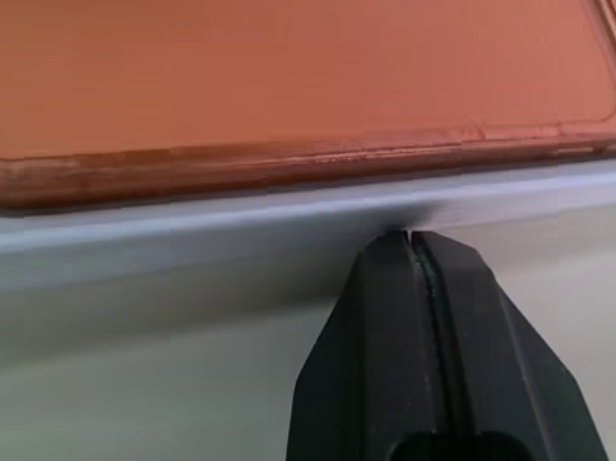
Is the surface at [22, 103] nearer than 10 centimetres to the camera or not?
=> Yes.
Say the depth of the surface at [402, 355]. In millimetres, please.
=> 64 millimetres.
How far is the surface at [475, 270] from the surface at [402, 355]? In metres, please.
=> 0.017 metres.
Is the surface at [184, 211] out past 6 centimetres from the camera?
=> Yes.
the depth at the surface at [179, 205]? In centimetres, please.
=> 7.8 centimetres.
